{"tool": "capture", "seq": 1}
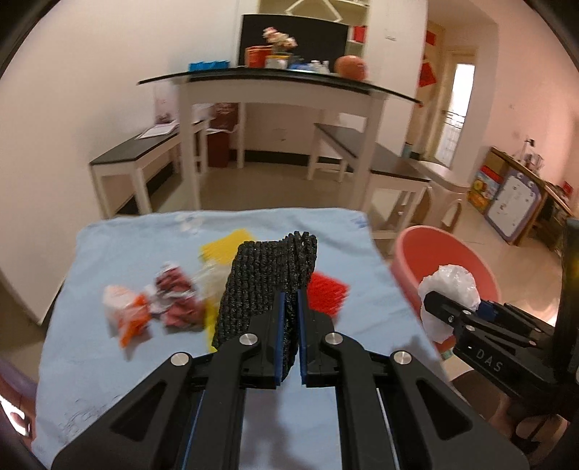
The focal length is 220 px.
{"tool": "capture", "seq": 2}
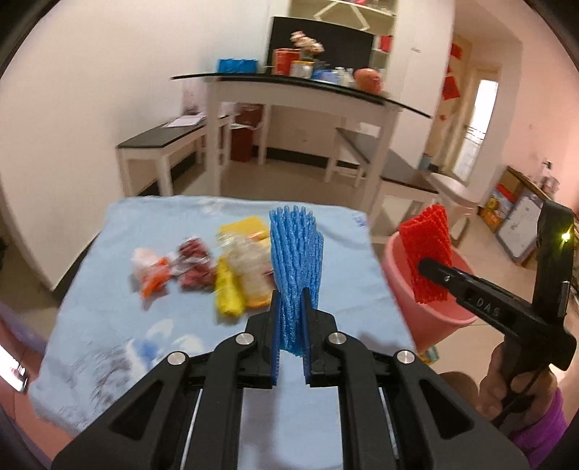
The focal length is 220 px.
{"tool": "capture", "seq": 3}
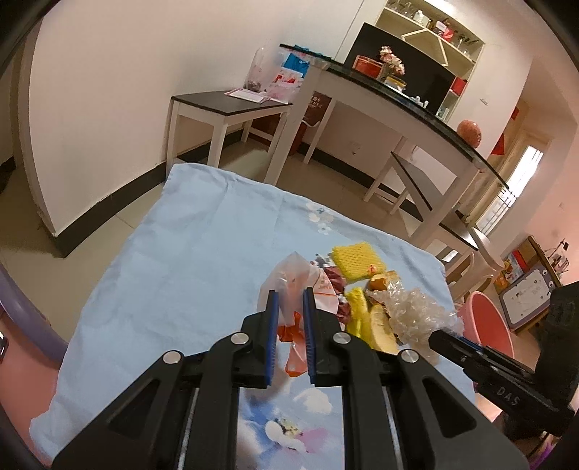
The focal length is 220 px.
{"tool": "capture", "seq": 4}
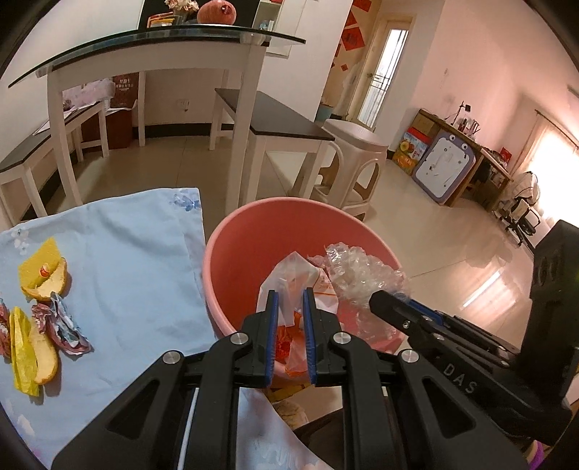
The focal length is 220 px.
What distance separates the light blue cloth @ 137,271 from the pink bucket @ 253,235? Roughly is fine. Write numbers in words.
Fourteen centimetres.
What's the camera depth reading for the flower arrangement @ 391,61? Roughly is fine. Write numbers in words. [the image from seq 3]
Eighty-eight centimetres.
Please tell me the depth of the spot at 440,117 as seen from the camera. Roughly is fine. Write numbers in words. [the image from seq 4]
One hundred ninety-nine centimetres.
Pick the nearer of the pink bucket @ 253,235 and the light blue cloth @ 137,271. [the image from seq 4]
The light blue cloth.
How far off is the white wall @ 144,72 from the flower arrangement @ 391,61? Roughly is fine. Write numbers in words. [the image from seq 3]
One hundred twenty-five centimetres.
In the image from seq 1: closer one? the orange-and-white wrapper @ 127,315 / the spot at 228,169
The orange-and-white wrapper @ 127,315.
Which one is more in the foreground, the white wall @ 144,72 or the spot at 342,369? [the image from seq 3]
The spot at 342,369.
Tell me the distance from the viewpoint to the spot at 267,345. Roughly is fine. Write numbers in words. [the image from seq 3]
Seven centimetres.
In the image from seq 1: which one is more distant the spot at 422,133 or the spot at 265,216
The spot at 422,133.
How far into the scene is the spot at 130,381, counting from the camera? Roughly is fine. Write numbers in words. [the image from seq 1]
Fifteen centimetres.
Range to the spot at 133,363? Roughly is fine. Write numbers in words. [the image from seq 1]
Seventeen centimetres.
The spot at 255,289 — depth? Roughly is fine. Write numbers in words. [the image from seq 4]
Thirty centimetres.
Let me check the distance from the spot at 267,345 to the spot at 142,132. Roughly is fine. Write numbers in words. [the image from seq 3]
Ninety-seven centimetres.
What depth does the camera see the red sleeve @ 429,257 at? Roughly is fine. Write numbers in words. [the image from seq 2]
Nineteen centimetres.
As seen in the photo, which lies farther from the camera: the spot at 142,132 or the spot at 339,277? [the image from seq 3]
The spot at 142,132.
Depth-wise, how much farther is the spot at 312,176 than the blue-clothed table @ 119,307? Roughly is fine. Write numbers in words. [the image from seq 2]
One hundred fifty-four centimetres.
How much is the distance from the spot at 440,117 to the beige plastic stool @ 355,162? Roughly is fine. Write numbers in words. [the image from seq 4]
Two hundred thirty centimetres.
